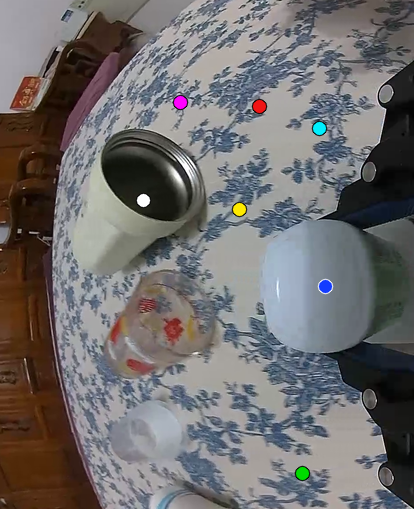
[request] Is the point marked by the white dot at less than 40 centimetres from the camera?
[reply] yes
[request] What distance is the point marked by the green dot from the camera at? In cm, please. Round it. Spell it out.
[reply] thirteen centimetres
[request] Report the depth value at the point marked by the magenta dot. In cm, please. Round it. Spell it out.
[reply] twenty-seven centimetres
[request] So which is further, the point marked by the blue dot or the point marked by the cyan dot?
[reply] the point marked by the cyan dot
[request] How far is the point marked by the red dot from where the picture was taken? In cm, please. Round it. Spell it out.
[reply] nineteen centimetres
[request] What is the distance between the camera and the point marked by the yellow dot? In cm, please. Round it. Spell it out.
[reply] twenty centimetres
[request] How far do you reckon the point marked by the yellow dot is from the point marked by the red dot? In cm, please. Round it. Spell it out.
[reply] nine centimetres
